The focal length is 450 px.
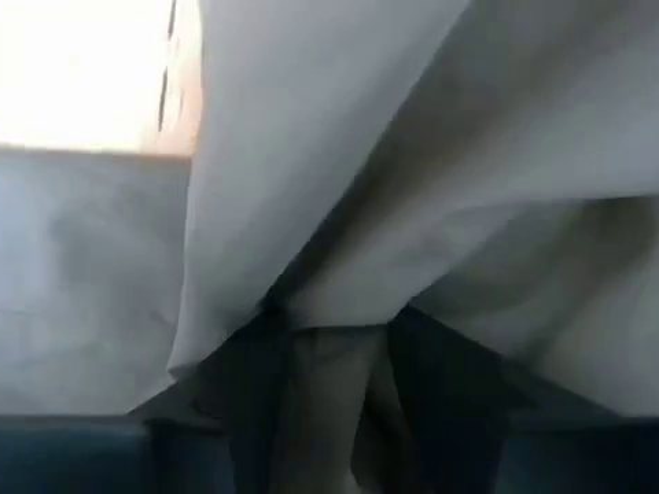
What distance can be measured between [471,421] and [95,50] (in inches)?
3.94

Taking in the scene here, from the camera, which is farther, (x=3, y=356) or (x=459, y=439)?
(x=3, y=356)

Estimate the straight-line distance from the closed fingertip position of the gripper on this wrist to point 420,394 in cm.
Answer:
3.0

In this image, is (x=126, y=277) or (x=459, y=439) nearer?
(x=459, y=439)

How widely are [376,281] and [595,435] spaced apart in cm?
5.2

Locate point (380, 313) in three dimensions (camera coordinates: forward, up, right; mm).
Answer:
(97, -14, 11)

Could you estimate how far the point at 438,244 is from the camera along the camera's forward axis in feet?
0.309

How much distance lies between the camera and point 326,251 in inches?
3.82

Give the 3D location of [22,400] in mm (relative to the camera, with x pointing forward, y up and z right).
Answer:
(108, -40, -80)

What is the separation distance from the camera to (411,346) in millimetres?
91

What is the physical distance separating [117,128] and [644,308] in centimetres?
12.1

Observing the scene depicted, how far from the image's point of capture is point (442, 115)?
9.5 centimetres

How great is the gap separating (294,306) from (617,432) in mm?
62

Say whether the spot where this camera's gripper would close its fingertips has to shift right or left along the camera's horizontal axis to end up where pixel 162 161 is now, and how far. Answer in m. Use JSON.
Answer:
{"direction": "left", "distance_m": 0.039}

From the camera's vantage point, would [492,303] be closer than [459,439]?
No

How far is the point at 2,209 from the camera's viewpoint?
0.096 m

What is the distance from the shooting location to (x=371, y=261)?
9.3 cm

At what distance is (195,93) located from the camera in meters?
0.095

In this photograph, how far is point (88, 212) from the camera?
9.9 centimetres

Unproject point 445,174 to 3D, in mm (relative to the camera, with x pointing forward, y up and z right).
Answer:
(91, 14, 23)

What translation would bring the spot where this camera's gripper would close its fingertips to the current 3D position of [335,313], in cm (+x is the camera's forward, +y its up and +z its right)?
(-1.4, 0.6, 0.0)

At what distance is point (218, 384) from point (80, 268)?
0.060m

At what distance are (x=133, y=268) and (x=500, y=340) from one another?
0.289ft

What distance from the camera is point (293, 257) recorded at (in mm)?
98
